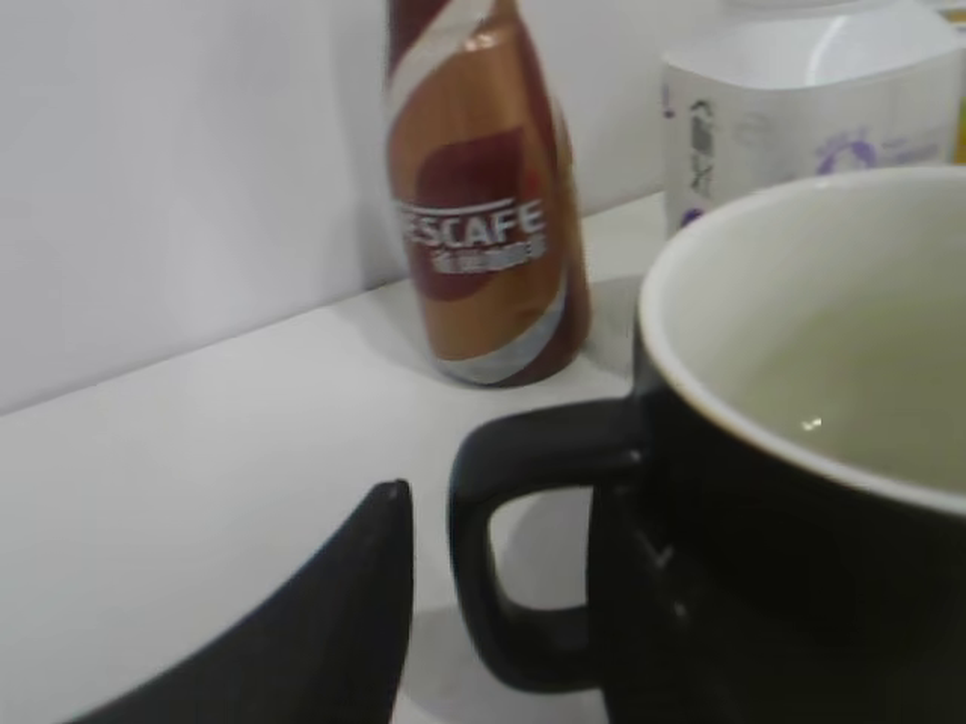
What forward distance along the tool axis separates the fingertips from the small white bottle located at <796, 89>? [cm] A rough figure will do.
7
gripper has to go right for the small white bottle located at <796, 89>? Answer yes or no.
Yes.
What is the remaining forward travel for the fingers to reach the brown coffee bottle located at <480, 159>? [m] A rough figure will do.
0.11
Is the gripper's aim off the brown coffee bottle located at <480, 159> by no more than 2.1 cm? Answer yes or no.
No.
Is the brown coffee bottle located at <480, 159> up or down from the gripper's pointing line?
up
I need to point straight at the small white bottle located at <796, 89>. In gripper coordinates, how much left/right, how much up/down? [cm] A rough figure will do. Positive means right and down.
6, -7
